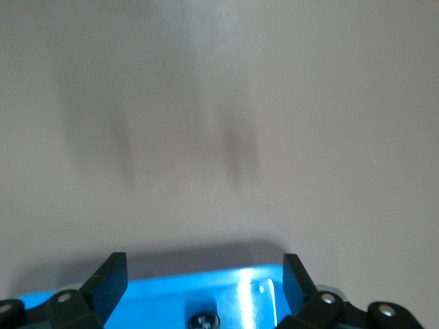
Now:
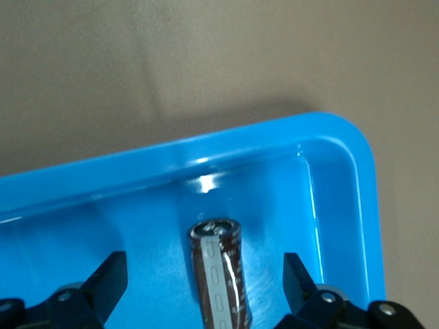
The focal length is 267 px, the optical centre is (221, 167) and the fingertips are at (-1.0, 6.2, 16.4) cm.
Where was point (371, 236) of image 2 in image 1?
out of view
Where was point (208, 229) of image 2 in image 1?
[200, 321]
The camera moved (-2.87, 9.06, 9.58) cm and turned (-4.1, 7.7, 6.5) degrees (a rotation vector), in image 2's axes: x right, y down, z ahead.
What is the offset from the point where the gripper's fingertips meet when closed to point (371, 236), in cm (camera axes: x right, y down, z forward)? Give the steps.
In image 1: out of view, so can't triangulate
Depth ≈ 15.3 cm
Right of the camera = (x - centre x) · depth / focal length = (371 - 221) · 15.3 / 267 = 8.6 cm
Down from the camera = (y - centre y) · depth / focal length = (236 - 167) · 15.3 / 267 = 4.0 cm
From the fingertips = (right, down, depth) - fingertips = (8.6, 4.0, 15.3) - (-1.0, 6.2, 16.4) = (9.6, -2.2, -1.1) cm
If I closed now, would that point be between the fingertips? no
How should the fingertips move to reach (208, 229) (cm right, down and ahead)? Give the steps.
In image 1: (200, 321)
Lens distortion: small
Corrected for the turn = (200, 321) rotated by (4.1, -7.7, -6.5) degrees = (181, 302)
Disparity in y = 302 - 229 = 73 px
Pixels from centre = 302 - 167 = 135 px
Depth = (focal length · move down - pixels from centre · move ahead) / disparity = (267 · 9.06 - 135 · 9.58) / 73 = (2419.02 - 1293.3) / 73 = 1125.72 / 73 = 15.4 cm
Right of the camera = (x - centre x) · depth / focal length = (208 - 221) · 15.4 / 267 = -0.7 cm
Down from the camera = (y - centre y) · depth / focal length = (229 - 167) · 15.4 / 267 = 3.6 cm
From the fingertips = (right, down, depth) - fingertips = (-0.7, 3.6, 15.4) - (-1.0, 6.2, 16.4) = (0.3, -2.6, -1.0) cm
If I closed now, would that point be between the fingertips? no
